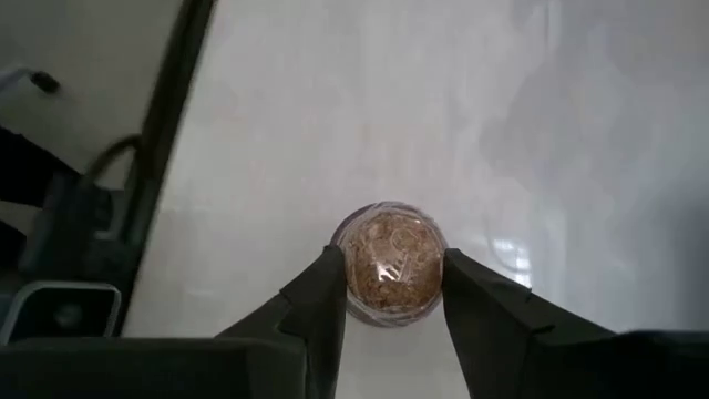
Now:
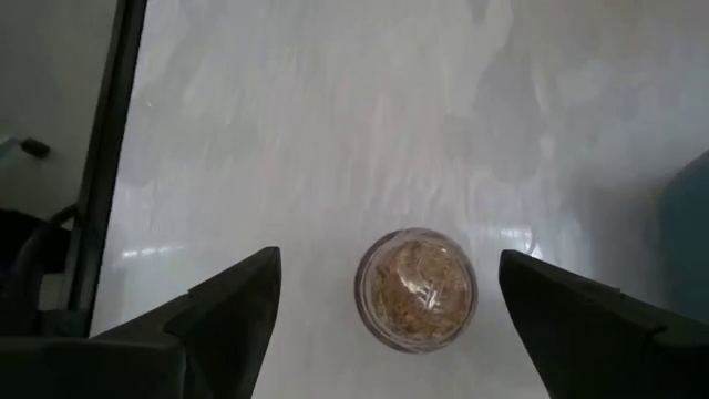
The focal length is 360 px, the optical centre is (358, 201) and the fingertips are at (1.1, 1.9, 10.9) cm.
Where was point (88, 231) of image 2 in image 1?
[147, 164]
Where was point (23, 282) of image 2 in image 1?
[85, 204]
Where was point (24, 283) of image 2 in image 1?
[86, 206]
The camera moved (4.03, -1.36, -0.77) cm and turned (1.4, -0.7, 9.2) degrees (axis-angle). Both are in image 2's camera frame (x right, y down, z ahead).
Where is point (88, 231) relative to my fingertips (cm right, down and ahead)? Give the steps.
Match in image 1: (147, 164)
Lens distortion: small
With the camera's turn undone = (147, 164) rotated by (-1.4, 0.7, -9.2) degrees = (151, 207)
Parallax in x = 151 - 88 = 63 px
Pixels from centre = 151 - 358 = -207 px
Depth = (focal length × move right - pixels from centre × move ahead) / parallax = (360 × 4.03 - (-207) × (-0.77)) / 63 = (1450.8 - 159.39) / 63 = 1291.41 / 63 = 20.5 cm
Right of the camera ≈ -15.7 cm
Down from the camera ≈ 1.7 cm
From the fingertips = (right, down, depth) - fingertips = (-15.7, 1.7, 20.5) - (1.1, 1.9, 10.9) = (-16.8, -0.2, 9.6) cm
Between the fingers? no
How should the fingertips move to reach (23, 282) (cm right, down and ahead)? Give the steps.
Match in image 1: (85, 204)
Lens distortion: small
With the camera's turn undone = (85, 204) rotated by (-1.4, 0.7, -9.2) degrees = (96, 256)
Parallax in x = 96 - 23 = 73 px
Pixels from centre = 96 - 358 = -262 px
Depth = (focal length × move right - pixels from centre × move ahead) / parallax = (360 × 4.03 - (-262) × (-0.77)) / 73 = (1450.8 - 201.74) / 73 = 1249.06 / 73 = 17.1 cm
Right of the camera ≈ -16.2 cm
Down from the camera ≈ 3.9 cm
From the fingertips = (right, down, depth) - fingertips = (-16.2, 3.9, 17.1) - (1.1, 1.9, 10.9) = (-17.3, 2.0, 6.2) cm
Between the fingers? no
